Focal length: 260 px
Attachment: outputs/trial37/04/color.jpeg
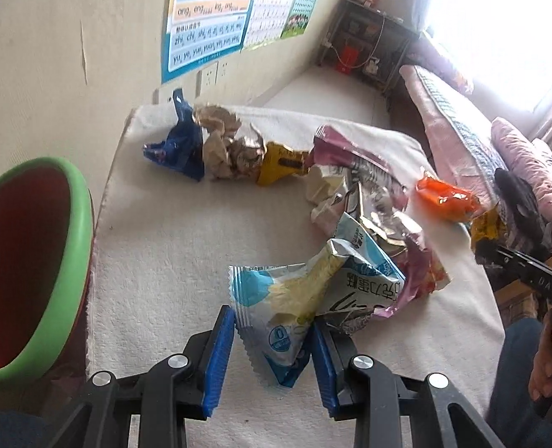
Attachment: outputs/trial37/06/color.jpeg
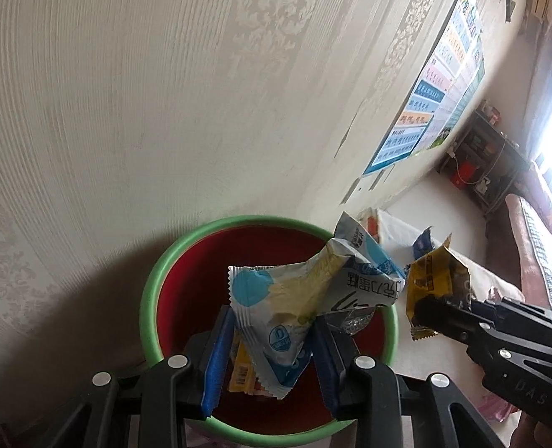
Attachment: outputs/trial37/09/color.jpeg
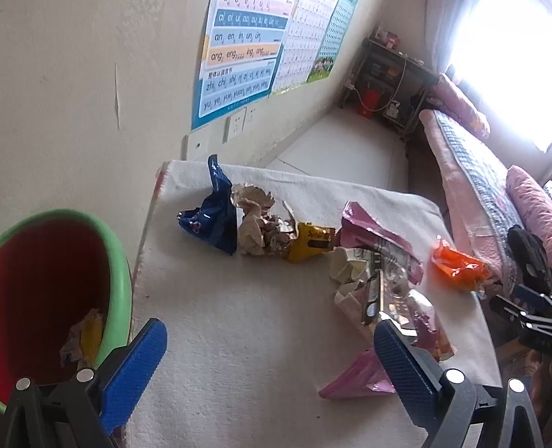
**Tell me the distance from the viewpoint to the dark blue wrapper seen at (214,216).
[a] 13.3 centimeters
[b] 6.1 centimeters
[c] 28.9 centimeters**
c

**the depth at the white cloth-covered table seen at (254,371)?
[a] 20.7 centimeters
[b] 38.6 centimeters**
a

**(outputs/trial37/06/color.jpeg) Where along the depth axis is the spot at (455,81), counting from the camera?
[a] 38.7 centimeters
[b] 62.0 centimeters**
b

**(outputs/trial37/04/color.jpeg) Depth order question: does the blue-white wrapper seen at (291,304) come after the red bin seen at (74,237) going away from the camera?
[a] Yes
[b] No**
b

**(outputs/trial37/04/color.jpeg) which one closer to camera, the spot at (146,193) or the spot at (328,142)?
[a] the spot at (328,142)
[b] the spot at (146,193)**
b

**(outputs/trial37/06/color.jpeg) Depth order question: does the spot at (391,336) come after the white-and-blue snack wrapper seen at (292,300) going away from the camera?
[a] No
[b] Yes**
b

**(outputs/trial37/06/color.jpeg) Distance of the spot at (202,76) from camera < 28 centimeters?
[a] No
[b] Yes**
b

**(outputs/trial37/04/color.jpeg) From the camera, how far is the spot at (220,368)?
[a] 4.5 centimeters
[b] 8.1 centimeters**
b

